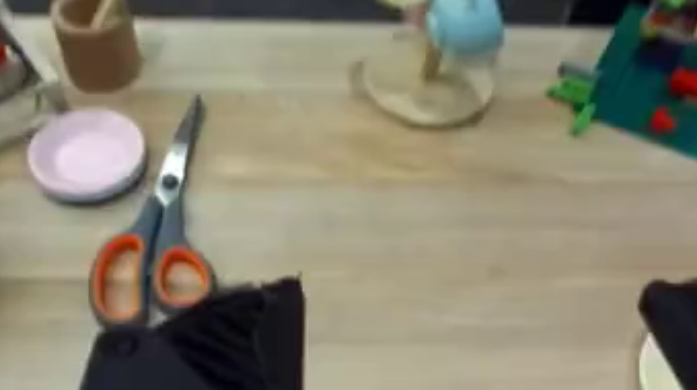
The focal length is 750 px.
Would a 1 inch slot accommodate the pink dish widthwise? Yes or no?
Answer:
No
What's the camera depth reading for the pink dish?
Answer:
20.9 inches
